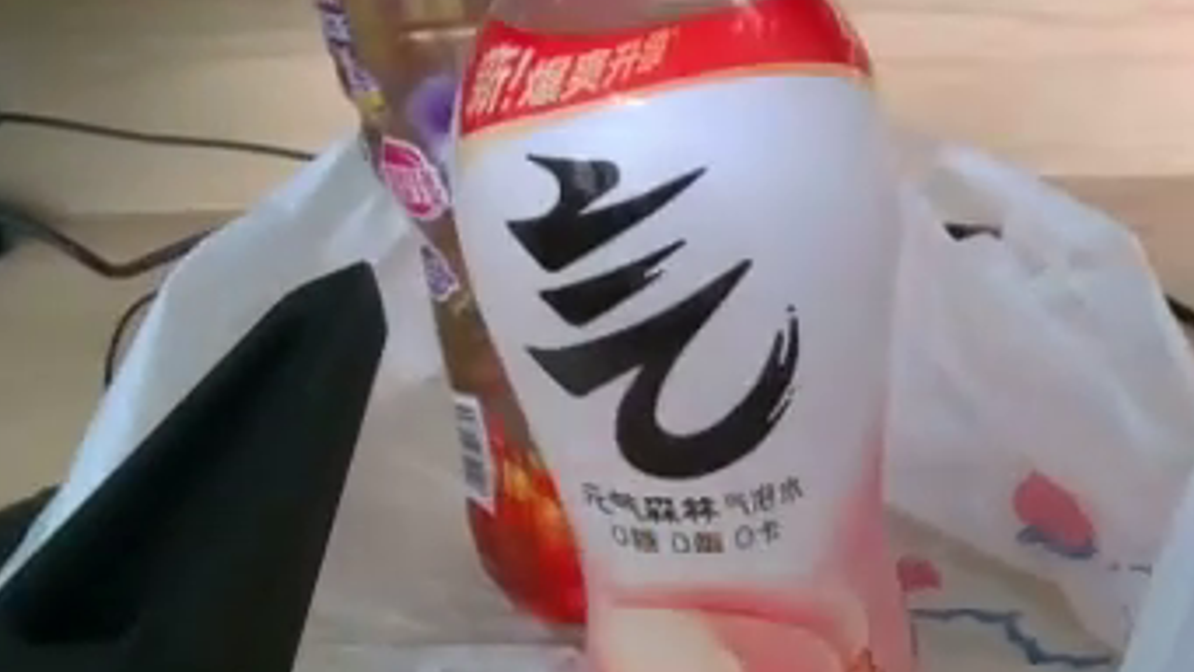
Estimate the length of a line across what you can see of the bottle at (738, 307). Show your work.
True span ≈ 5.6 cm
Endpoints: (491, 319), (889, 300)
Span in the image = √((889 - 491)² + (319 - 300)²) = 398 px
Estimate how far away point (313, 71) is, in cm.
53.0
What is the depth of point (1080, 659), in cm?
27.3
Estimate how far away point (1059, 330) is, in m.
0.301
